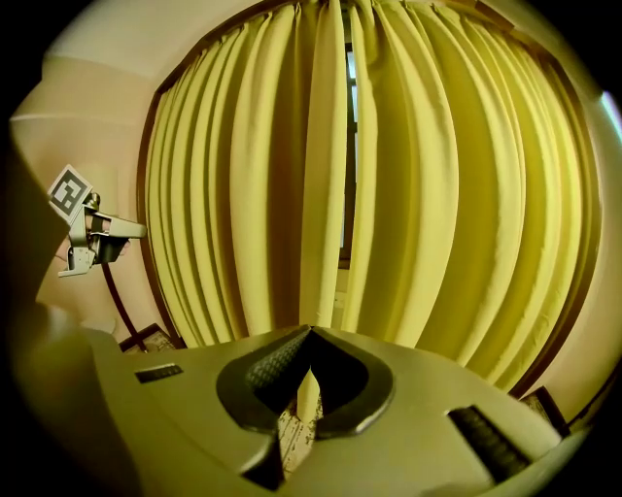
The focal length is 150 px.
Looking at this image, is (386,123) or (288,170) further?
(288,170)

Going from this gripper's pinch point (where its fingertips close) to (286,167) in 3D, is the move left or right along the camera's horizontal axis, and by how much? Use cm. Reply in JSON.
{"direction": "left", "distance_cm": 7.8}

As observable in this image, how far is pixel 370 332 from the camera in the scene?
0.42 metres

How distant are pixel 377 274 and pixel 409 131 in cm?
40.5

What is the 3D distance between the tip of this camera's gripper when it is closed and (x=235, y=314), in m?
0.64

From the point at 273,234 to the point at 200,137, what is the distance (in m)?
0.55

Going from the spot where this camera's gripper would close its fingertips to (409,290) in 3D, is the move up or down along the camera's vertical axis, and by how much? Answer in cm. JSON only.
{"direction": "down", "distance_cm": 6.1}

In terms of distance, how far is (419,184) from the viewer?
30.1 centimetres

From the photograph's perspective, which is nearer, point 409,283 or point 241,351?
point 241,351

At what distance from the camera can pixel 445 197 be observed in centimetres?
28.2

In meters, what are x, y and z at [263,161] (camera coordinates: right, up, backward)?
(-0.142, 0.250, -0.369)

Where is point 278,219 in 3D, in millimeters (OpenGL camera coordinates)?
(-110, 91, -445)

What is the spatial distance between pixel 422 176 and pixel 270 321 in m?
0.68

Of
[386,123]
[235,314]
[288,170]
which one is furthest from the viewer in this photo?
[235,314]

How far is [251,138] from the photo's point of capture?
0.35 m

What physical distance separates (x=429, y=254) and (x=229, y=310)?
0.77 meters

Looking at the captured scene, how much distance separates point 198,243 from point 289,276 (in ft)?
1.41

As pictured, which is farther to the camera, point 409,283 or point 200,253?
point 200,253

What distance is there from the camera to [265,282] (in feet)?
1.56

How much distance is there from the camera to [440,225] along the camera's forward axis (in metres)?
0.30

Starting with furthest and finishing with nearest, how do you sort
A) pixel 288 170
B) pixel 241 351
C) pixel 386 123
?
pixel 288 170 > pixel 386 123 > pixel 241 351

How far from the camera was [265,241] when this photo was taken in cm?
43.7

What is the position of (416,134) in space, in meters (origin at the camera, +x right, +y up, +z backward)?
(0.268, 0.299, -0.274)

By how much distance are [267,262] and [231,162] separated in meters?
0.34

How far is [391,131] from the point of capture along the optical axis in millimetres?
298

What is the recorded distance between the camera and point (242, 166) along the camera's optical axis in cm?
37.1

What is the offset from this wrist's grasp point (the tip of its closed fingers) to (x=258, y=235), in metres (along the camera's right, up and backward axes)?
(-0.160, 0.094, -0.317)
